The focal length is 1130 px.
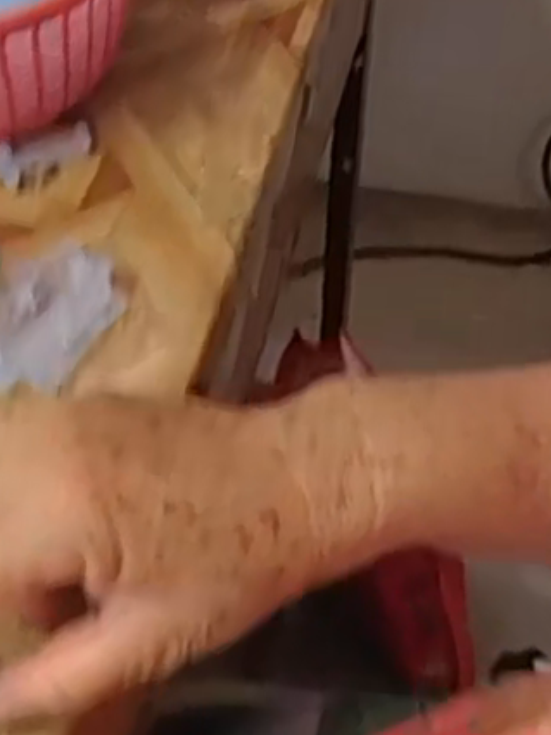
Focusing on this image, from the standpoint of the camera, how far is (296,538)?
311mm

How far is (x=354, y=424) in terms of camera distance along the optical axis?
330 mm

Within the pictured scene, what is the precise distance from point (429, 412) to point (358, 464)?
3.0cm

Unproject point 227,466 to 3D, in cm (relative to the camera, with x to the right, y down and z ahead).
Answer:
(-1.3, 2.7, 31.0)

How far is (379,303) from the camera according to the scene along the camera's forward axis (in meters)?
1.528

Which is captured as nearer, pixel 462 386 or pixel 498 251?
pixel 462 386

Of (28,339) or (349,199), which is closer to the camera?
(28,339)

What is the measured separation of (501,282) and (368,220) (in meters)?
0.210

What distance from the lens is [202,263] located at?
1.493ft

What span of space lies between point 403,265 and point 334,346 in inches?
18.91

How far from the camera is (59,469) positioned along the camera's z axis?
0.965 ft

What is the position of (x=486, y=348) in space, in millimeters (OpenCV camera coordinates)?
(284, -26, 1548)

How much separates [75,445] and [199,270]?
166mm

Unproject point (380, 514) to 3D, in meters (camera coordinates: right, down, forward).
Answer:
(0.029, 0.041, 0.321)

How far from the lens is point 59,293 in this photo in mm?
435

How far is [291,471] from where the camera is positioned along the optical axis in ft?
1.035

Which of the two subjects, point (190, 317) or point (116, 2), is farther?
point (116, 2)

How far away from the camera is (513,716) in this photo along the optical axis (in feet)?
1.541

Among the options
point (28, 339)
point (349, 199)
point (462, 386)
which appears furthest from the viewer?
point (349, 199)

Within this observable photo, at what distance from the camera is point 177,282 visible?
449 millimetres

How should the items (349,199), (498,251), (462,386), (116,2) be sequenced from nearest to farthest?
(462,386) < (116,2) < (349,199) < (498,251)

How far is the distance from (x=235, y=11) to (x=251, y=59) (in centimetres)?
5.0

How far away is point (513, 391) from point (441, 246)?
1.293m
